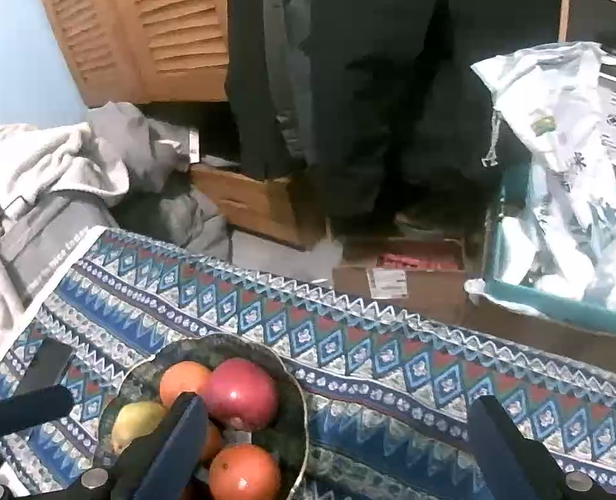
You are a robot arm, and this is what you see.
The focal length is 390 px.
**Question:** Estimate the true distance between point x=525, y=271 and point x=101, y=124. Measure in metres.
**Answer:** Somewhere around 0.906 m.

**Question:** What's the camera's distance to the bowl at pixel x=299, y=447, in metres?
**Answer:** About 0.309 m.

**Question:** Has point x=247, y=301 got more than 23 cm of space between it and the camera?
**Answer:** yes

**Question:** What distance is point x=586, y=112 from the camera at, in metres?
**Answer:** The camera is 0.437 m from point x=586, y=112.

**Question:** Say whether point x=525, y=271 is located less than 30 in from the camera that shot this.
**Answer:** yes

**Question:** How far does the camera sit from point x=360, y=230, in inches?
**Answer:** The camera is 35.2 in from point x=360, y=230.

